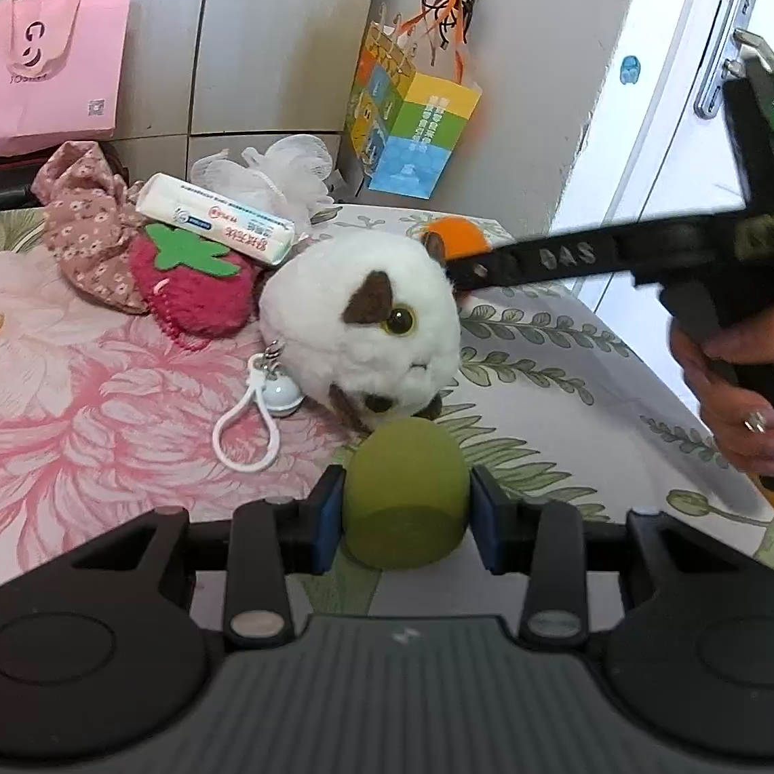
The tissue pack appears at a camera distance of 22.2 cm.
The white plush animal appears at a camera distance of 16.5 cm.
The olive-green egg-shaped sponge appears at a camera distance of 13.2 cm.
The flowered bedspread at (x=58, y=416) appears at a camera distance of 16.5 cm.
The red strawberry plush appears at a camera distance of 20.5 cm.
The width of the olive-green egg-shaped sponge is 3.4 cm.
In reality, the white plush animal is 6.9 cm wide.
